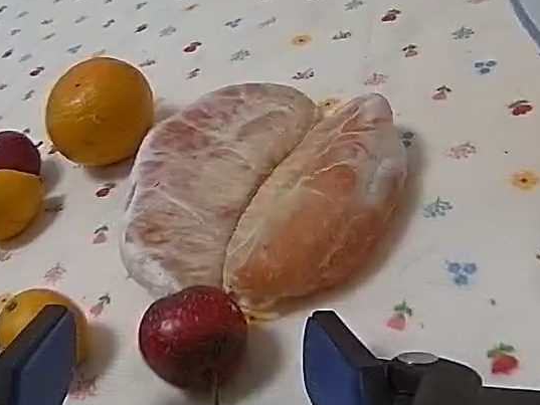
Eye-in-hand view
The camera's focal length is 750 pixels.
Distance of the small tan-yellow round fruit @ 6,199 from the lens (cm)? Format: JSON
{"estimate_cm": 25.3}
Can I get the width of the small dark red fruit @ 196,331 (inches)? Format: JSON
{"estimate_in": 1.0}
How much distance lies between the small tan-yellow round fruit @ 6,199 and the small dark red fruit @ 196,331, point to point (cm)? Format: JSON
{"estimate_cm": 11.1}
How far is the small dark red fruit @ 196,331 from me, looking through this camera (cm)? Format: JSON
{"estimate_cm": 16.6}
